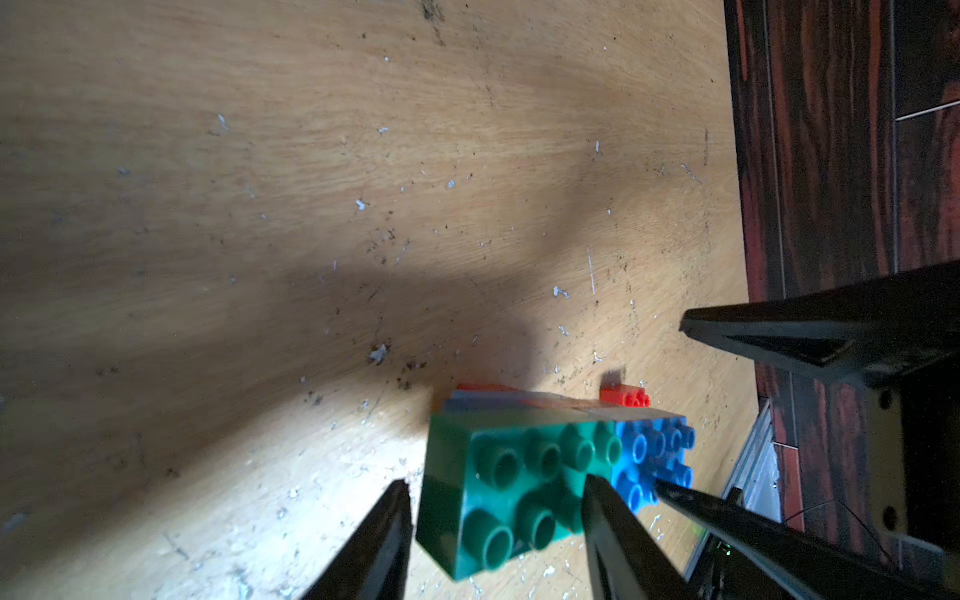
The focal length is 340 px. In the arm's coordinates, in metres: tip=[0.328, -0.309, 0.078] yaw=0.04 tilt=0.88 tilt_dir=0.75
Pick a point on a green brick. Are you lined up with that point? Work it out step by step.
Green brick: at (508, 467)
Spot straight below the gripper: (491, 494)
Offset right in the picture ≈ -0.004 m
Offset up in the picture ≈ 0.010 m
Picture right, in the arm's axes = (cos(yaw), sin(yaw)) = (cos(0.04), sin(0.04)) = (0.999, 0.040)
Picture up, in the arm's axes = (-sin(yaw), cos(yaw)) = (-0.040, 0.999)
Move = offset right × picture right + offset up × picture up = -0.004 × (0.999, 0.040) + 0.010 × (-0.040, 0.999) = (-0.004, 0.010) m
Target = tip + move = (0.328, -0.309) + (-0.004, 0.010) = (0.324, -0.299) m
Distance to move = √((-0.004)² + 0.010²) = 0.011 m
Lined up (within 0.02 m)? 0.011 < 0.02, so yes
